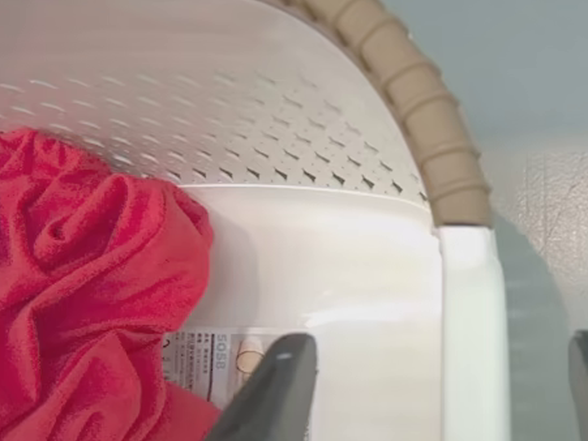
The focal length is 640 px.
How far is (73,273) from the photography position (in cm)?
21.9

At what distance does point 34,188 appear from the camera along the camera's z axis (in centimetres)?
23.4

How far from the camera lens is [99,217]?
0.225 metres

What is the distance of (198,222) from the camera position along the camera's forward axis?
0.772 feet

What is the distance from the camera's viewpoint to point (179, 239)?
0.742 feet

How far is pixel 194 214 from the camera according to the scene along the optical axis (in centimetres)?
23.5

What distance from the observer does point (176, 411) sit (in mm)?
215

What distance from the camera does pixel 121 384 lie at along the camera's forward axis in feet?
0.680

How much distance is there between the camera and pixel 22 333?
0.215 m
